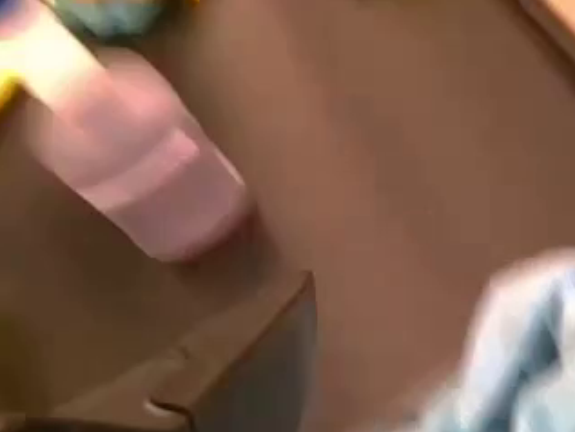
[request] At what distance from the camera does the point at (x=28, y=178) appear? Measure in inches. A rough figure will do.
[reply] 23 inches
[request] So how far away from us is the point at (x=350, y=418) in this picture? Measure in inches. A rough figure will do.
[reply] 15 inches
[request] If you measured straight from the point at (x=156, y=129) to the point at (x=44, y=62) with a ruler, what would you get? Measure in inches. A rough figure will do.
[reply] 3 inches
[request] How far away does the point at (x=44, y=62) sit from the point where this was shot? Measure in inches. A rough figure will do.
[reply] 13 inches
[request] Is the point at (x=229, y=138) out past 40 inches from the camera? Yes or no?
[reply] No
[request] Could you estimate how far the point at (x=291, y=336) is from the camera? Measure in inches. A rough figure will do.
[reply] 4 inches
